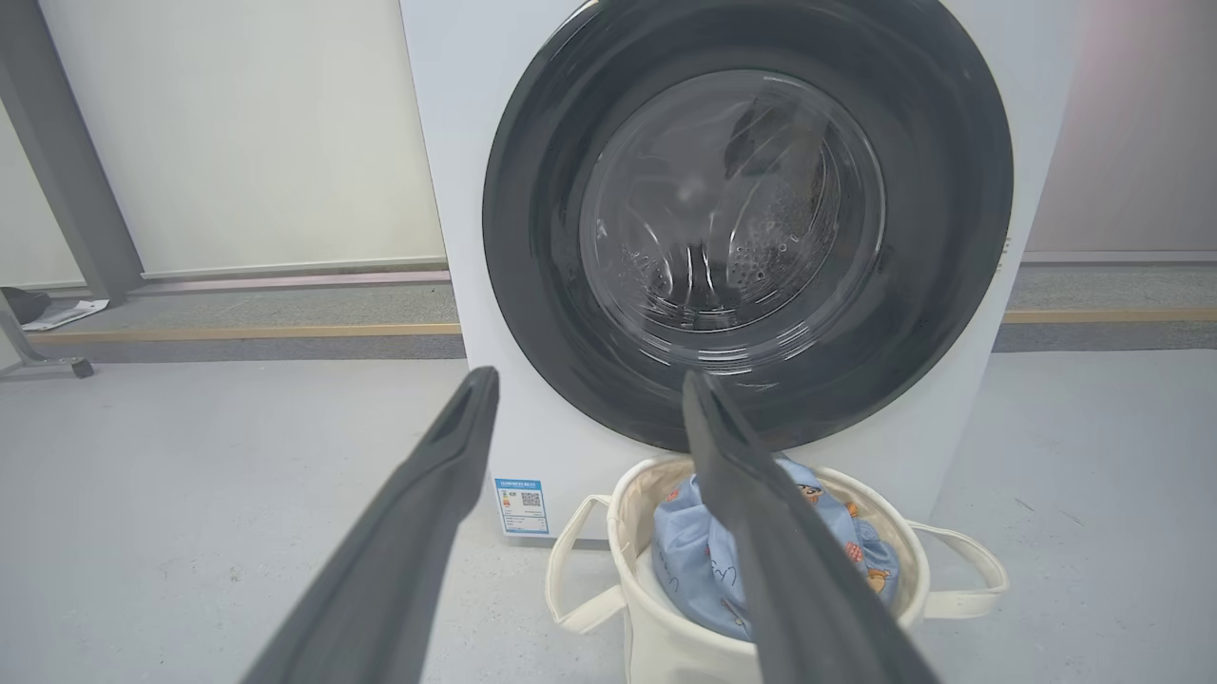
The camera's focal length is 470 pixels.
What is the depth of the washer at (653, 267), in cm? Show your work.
True span ≈ 58.7 cm
Endpoints: (451, 267), (1015, 267)
Span in the image = 1015 - 451 = 564 px
Depth = focal length * true span / span in the image = 470 * 58.7 / 564 = 48.9 cm
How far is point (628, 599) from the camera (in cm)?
41.5
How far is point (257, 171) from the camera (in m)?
1.418
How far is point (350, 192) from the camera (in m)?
1.438
